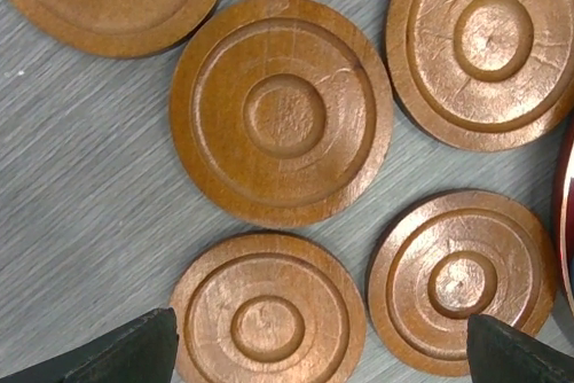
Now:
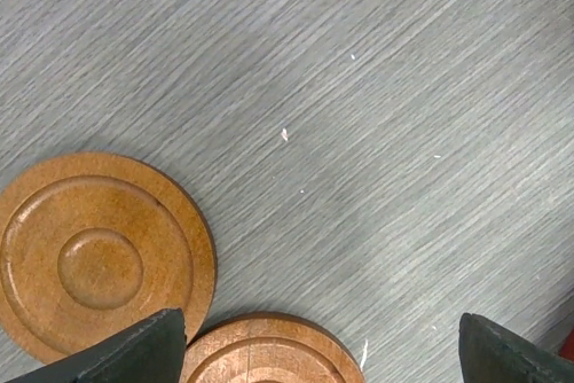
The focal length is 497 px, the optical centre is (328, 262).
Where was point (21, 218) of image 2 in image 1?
out of view
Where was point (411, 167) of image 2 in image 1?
out of view
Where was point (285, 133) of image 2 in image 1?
out of view
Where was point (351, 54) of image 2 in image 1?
out of view
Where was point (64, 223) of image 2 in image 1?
out of view
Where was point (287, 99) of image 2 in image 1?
out of view
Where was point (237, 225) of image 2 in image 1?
out of view
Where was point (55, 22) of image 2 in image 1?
out of view
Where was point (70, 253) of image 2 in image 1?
out of view
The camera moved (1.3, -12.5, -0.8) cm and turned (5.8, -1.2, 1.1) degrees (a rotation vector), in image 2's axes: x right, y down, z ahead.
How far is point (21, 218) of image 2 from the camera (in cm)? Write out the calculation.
In image 1: out of view, so can't triangulate
Estimated depth ≈ 22.6 cm
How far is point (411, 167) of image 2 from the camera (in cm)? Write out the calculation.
In image 1: out of view, so can't triangulate
Estimated depth ≈ 24.7 cm
